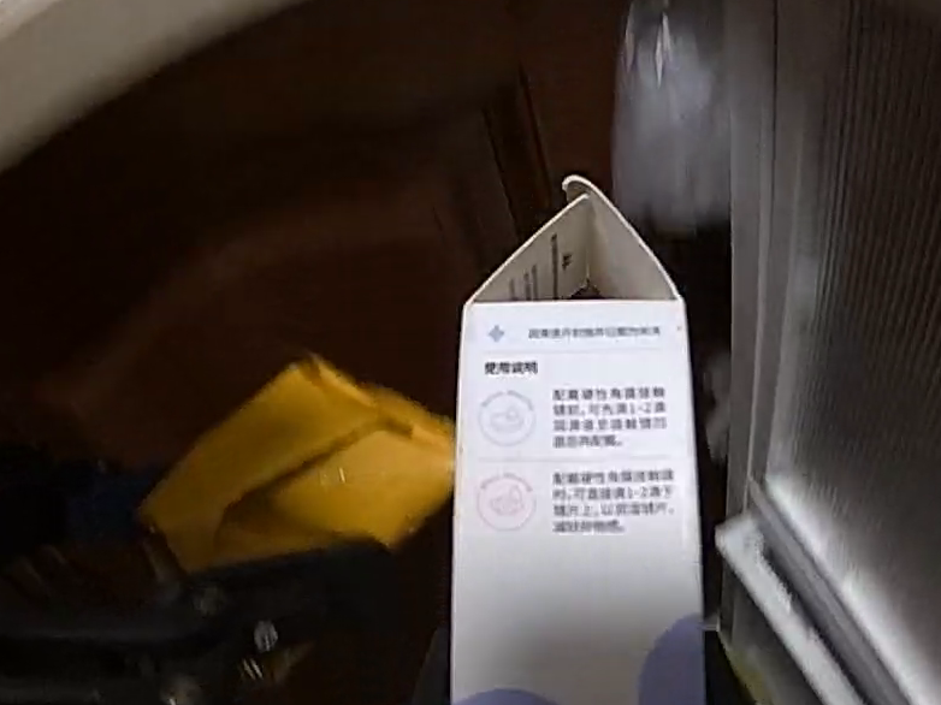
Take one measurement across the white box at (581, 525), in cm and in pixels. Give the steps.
Real span ≈ 3.5 cm
Edges: (452, 528), (698, 524)
Apparent span = √((698 − 452)² + (528 − 524)²) = 246 px
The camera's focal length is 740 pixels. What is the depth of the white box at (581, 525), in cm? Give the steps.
Distance = focal length × real span / apparent span = 740 × 3.5 / 246 = 10.5 cm
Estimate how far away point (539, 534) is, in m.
0.103
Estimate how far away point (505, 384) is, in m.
0.109
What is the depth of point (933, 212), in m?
0.172
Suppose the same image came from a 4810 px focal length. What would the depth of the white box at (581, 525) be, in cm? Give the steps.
Distance = focal length × real span / apparent span = 4810 × 3.5 / 246 = 68.4 cm
